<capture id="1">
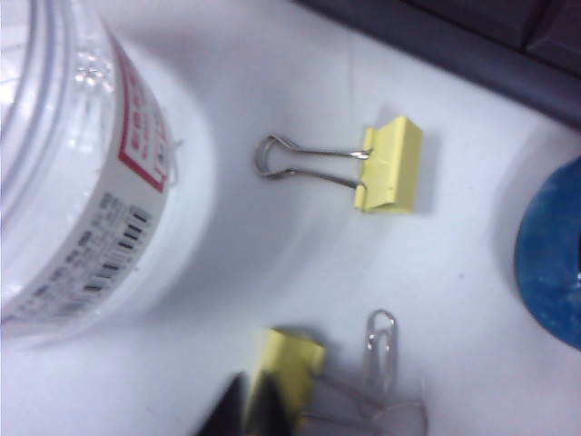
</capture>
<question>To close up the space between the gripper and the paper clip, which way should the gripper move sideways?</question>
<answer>right</answer>
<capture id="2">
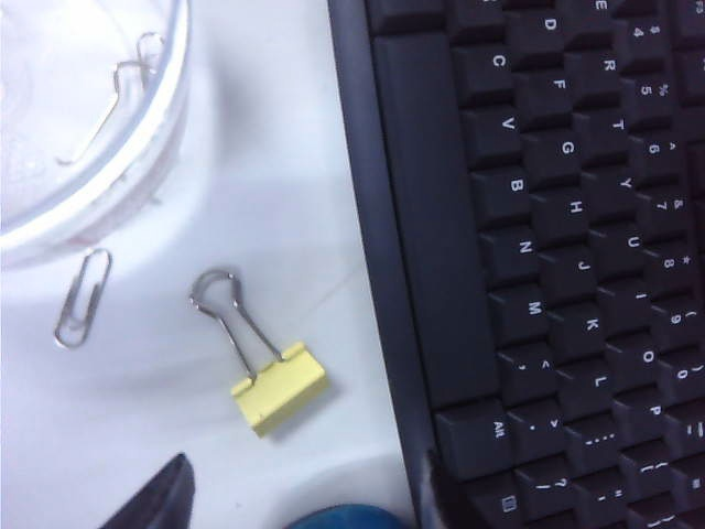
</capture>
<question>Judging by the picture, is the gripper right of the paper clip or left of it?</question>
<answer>right</answer>
